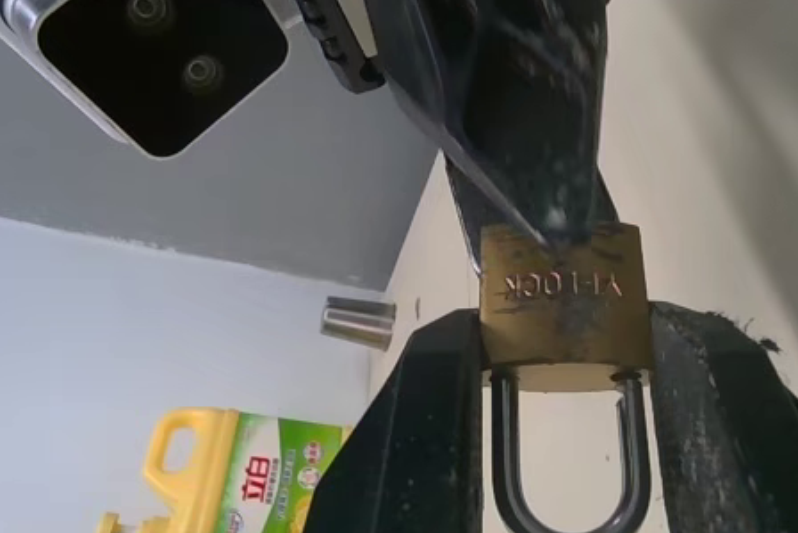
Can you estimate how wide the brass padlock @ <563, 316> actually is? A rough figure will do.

2 cm

